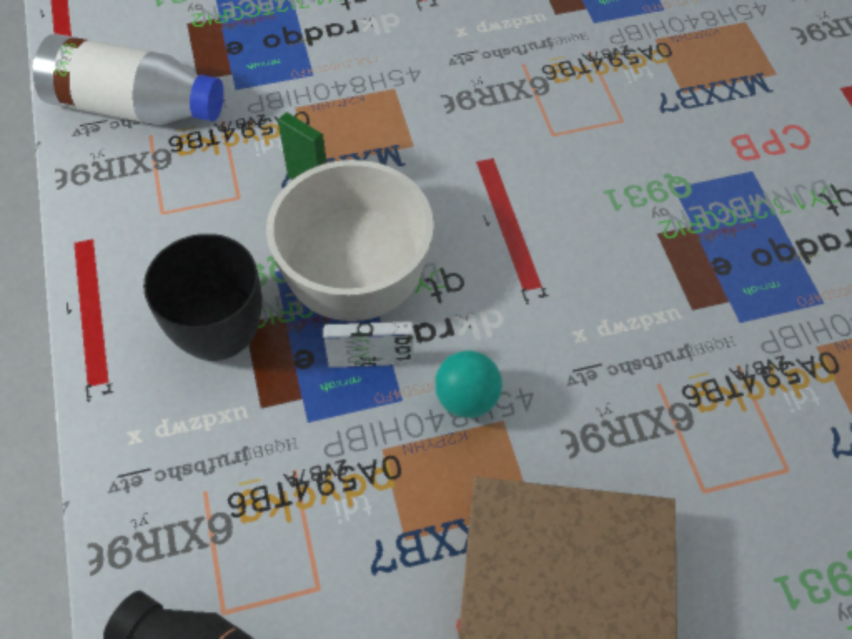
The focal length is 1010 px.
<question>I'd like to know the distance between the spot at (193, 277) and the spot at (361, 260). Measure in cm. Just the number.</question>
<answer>10.8</answer>
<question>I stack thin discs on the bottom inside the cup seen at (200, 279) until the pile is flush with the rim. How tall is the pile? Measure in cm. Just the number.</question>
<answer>4.8</answer>
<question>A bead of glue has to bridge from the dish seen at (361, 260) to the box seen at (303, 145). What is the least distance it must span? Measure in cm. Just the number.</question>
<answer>0.5</answer>
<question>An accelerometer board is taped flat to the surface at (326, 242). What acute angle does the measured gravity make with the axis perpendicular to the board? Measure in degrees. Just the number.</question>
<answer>0</answer>
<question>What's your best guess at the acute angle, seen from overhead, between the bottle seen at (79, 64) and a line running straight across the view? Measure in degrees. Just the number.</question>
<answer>14</answer>
